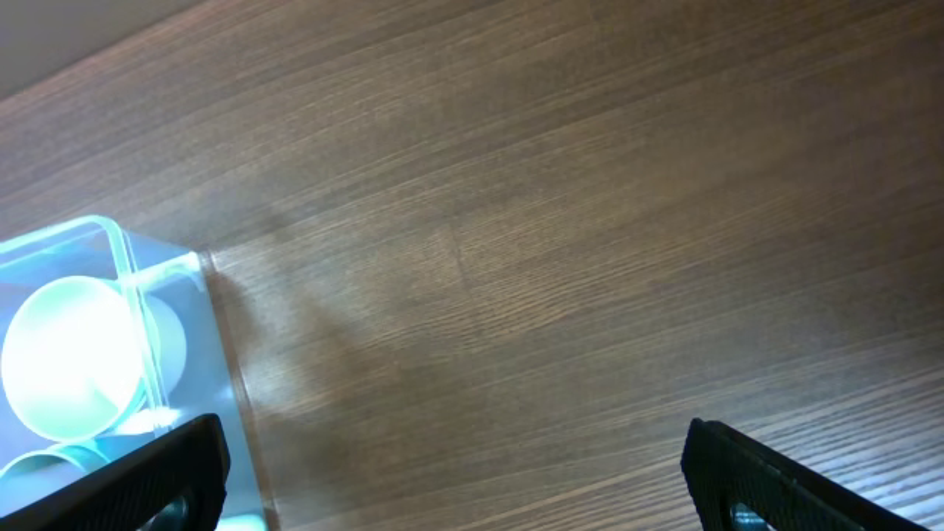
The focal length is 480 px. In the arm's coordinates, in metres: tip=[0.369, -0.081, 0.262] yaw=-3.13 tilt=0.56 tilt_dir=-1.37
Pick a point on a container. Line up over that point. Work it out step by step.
Container: pixel (115, 370)
Going straight down, the gripper lands at: (511, 350)
Offset right in the image ≈ -0.323 m
Offset up in the image ≈ -0.022 m
Image right, in the arm's axes = (cos(yaw), sin(yaw)) = (cos(-3.13), sin(-3.13)) = (-1.000, -0.012)
Image up, in the arm's axes = (-sin(yaw), cos(yaw)) = (0.012, -1.000)
Move = offset right * image right + offset up * image up = -0.323 * (-1.000, -0.012) + (-0.022) * (0.012, -1.000) = (0.323, 0.026) m
New position = tip + move = (0.369, -0.081) + (0.323, 0.026) = (0.692, -0.055) m
Length of the move = sqrt(0.323^2 + 0.026^2) = 0.324 m
Lined up to begin with (within 0.02 m)? 0.324 >= 0.02, so no
